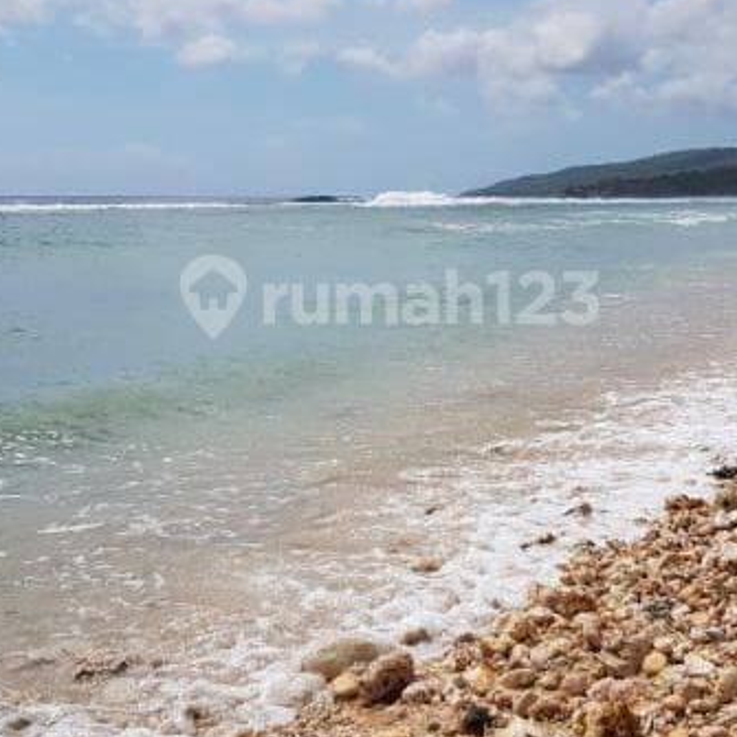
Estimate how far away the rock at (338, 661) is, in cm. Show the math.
Edge pixels: (306, 671), (373, 641)
Real size ≈ 35.2 cm
Size in pixels = √((373 − 306)² + (671 − 641)²) = 73 px
Focal length ≈ 1050 px
Distance from the camera = focal length × real size ÷ size in pixels = 1050 × 35.2 ÷ 73 = 506.3 cm
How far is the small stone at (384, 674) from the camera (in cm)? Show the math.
Edge pixels: (362, 678), (415, 678)
Real size ≈ 23.7 cm
Size in pixels = 415 − 362 = 53 px
Distance from the camera = focal length × real size ÷ size in pixels = 1050 × 23.7 ÷ 53 = 469.5 cm
